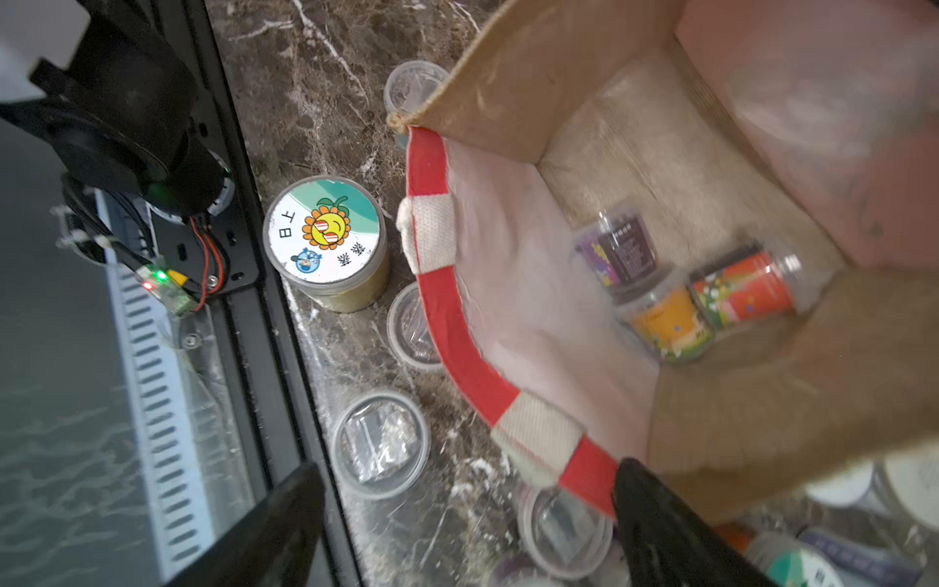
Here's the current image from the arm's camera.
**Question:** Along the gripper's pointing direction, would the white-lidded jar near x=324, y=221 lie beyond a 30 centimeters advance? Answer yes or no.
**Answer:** No

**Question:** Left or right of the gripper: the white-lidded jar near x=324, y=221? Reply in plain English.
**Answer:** Left!

